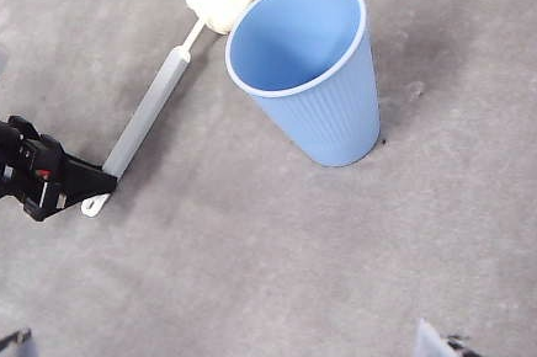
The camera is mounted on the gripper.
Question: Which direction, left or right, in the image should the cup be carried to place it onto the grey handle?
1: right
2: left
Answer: 2

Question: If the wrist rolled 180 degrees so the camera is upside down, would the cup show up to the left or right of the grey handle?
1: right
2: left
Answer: 2

